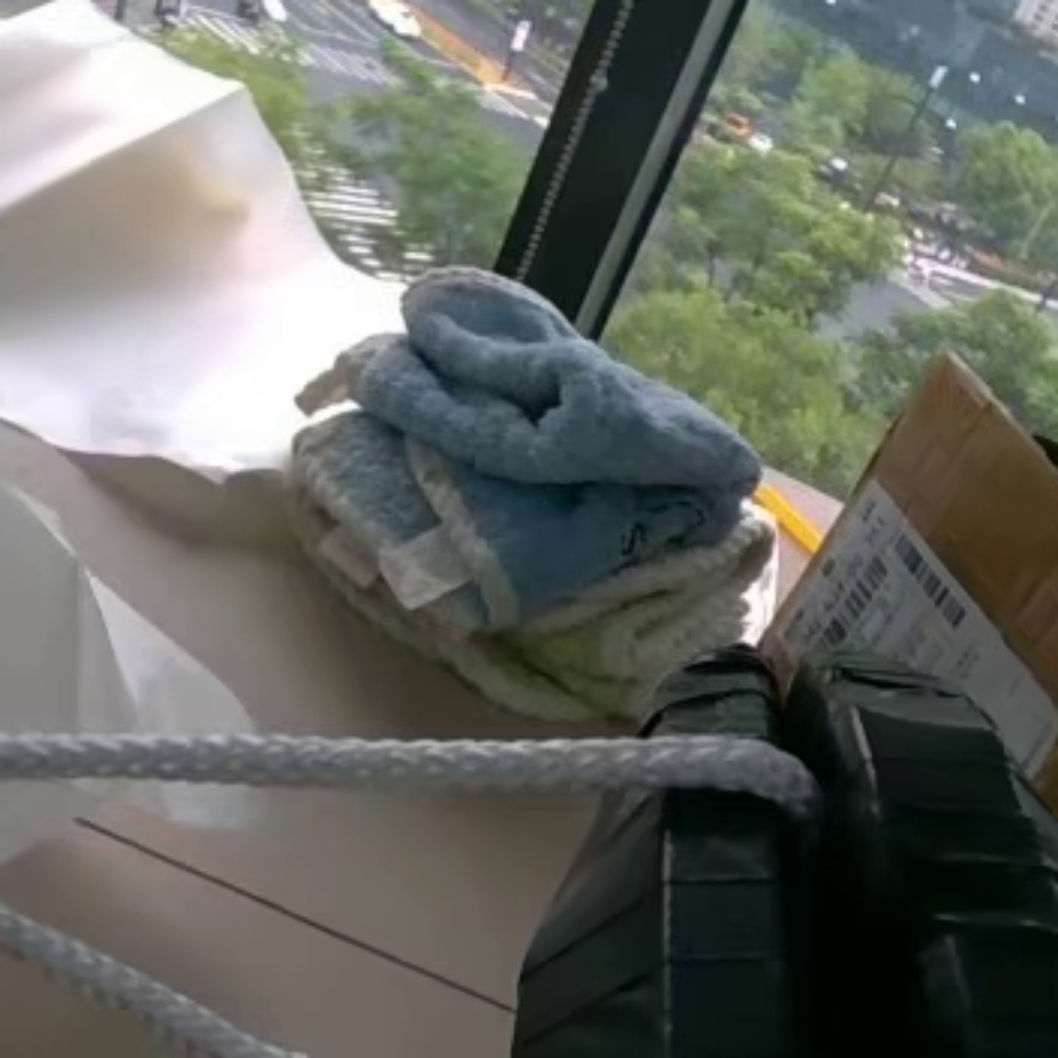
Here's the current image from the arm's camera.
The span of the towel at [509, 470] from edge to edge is 9.1 cm.
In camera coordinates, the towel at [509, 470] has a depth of 32.4 cm.
